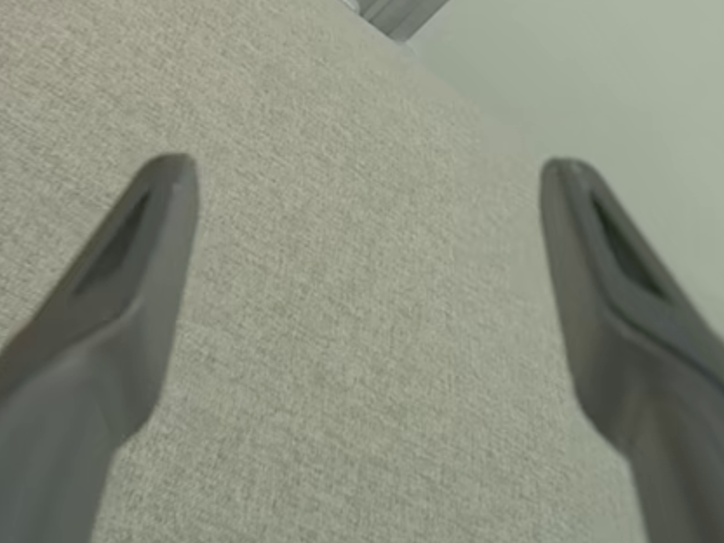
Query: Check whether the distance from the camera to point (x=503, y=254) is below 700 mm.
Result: Yes
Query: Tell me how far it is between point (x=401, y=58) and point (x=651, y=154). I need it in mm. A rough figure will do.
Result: About 523 mm
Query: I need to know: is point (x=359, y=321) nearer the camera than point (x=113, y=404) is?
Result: No
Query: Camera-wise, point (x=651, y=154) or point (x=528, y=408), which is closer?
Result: Point (x=528, y=408)
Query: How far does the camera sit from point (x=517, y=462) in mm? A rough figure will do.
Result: About 313 mm
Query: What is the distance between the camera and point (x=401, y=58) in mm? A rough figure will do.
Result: About 445 mm
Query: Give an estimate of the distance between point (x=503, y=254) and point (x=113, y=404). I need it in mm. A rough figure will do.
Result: About 323 mm
